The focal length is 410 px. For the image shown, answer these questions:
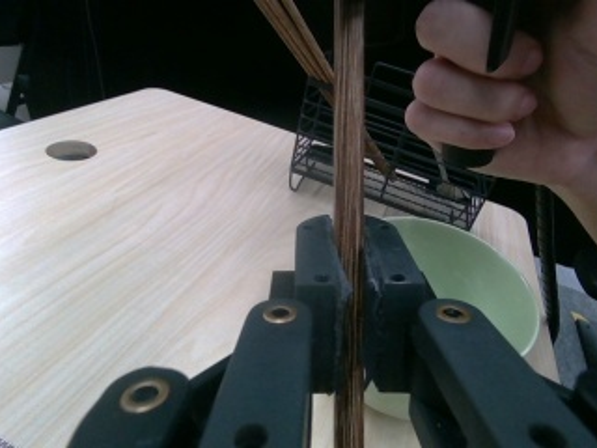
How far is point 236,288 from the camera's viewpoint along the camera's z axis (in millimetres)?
325

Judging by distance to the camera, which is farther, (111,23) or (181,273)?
(111,23)

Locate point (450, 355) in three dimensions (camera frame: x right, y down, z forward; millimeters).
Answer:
(23, 20, 60)

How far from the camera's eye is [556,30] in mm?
154

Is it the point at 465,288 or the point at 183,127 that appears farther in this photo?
the point at 183,127

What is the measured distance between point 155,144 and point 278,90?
0.749m

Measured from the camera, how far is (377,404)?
9.51 inches

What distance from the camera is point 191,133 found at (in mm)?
544

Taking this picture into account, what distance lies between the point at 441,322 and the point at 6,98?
1.692 metres

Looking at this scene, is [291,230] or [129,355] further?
[291,230]

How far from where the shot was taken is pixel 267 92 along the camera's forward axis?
119.7 centimetres

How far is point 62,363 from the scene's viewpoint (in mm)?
244

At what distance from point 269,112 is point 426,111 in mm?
1096

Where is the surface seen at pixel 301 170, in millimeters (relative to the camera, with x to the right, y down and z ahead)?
(3, -61, 462)

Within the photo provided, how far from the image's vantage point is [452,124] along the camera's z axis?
0.170 m

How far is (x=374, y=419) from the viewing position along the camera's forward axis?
25.3 centimetres

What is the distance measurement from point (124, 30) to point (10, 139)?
1.083m

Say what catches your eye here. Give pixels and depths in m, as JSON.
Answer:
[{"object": "stick", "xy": [347, 168], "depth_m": 0.101}]
